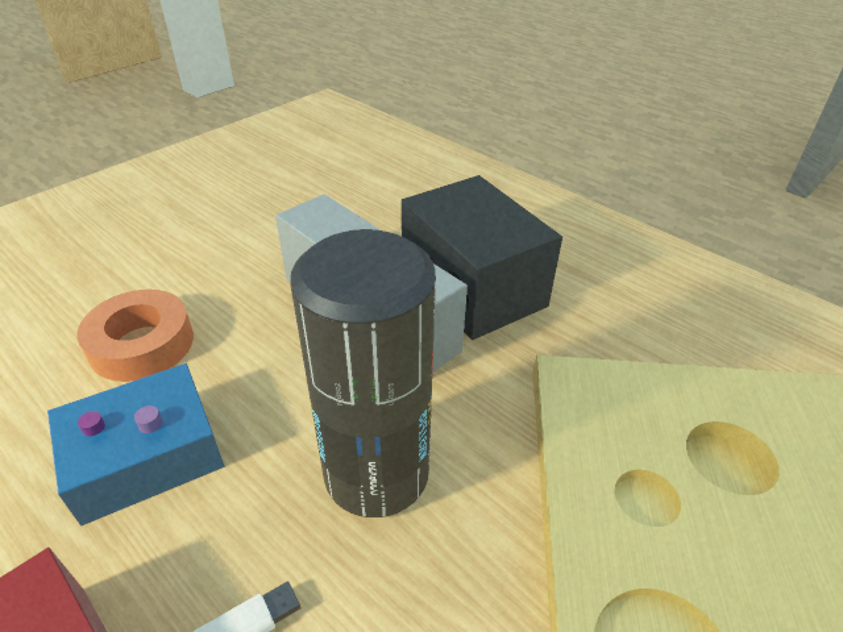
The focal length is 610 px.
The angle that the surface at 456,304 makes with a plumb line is 0 deg.
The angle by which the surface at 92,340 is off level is 0 deg.
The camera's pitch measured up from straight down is 48 deg.
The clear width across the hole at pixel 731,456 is 4.4 cm.
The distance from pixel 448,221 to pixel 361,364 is 18.4 cm.
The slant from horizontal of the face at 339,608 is 0 deg.
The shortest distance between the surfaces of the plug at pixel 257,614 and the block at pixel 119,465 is 7.4 cm.
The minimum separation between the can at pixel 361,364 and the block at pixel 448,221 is 8.5 cm.
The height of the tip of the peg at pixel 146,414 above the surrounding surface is 0.7 cm.
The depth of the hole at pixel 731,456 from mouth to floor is 1.2 cm.
